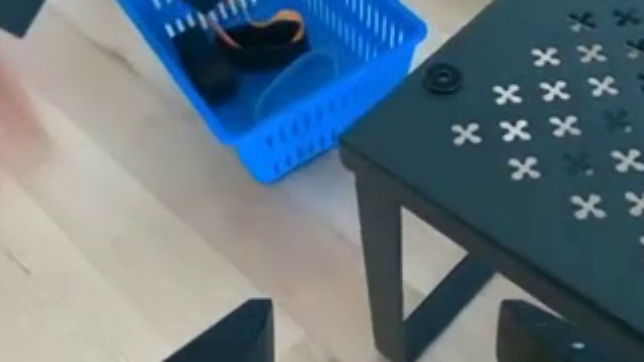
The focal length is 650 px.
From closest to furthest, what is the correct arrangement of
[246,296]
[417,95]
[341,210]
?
[417,95]
[246,296]
[341,210]

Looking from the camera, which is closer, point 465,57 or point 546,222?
point 546,222

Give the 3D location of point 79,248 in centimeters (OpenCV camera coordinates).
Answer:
(-12.6, 3.5, 33.9)

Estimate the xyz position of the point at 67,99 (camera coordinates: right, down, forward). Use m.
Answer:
(-0.157, -0.050, 0.407)

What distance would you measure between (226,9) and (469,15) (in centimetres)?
14.9

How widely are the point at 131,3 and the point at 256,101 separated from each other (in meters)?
0.09

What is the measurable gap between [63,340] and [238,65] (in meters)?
0.18

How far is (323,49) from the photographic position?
393 millimetres

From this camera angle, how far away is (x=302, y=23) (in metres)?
0.38

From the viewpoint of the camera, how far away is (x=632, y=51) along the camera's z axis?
0.16 m

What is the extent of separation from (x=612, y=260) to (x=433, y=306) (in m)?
0.17

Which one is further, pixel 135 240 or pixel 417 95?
pixel 135 240

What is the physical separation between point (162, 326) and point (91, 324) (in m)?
0.04

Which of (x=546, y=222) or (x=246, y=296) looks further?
(x=246, y=296)

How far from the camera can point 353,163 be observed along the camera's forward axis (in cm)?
16.1

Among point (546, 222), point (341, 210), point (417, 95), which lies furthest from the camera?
point (341, 210)

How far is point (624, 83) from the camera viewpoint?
0.509ft

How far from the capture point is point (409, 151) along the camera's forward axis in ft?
0.50

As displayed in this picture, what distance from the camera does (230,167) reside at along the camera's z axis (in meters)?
0.36

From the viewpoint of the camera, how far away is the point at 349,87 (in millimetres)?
314

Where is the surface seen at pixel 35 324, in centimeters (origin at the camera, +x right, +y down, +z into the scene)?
(-14.0, 7.0, 31.6)

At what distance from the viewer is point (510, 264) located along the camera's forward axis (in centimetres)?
13.5
